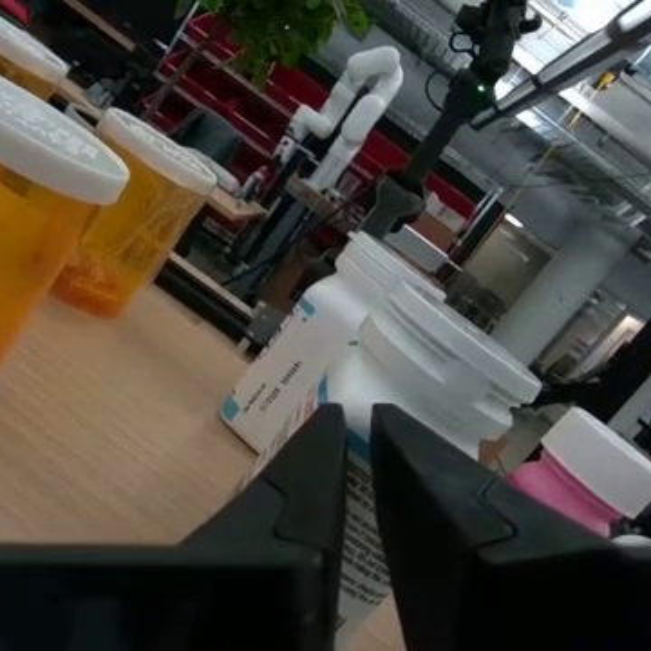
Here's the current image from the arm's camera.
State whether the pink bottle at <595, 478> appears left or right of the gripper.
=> Right.
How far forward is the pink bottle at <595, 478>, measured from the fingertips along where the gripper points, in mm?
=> 83 mm.
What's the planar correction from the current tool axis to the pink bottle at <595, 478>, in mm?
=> 93 mm to the right / 66 mm down.
